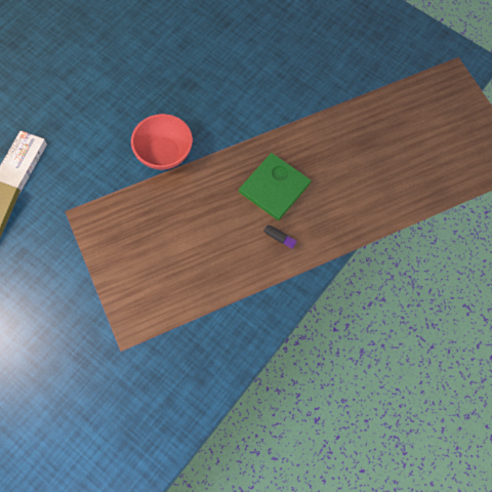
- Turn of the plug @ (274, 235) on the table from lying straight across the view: 32 degrees
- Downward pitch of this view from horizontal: 68 degrees
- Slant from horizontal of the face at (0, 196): 13 degrees
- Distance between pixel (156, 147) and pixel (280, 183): 20 cm
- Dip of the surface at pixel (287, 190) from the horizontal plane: 0 degrees
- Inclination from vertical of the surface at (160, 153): 90 degrees
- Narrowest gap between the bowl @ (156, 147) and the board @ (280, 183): 9 cm
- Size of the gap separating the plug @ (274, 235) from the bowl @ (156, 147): 16 cm
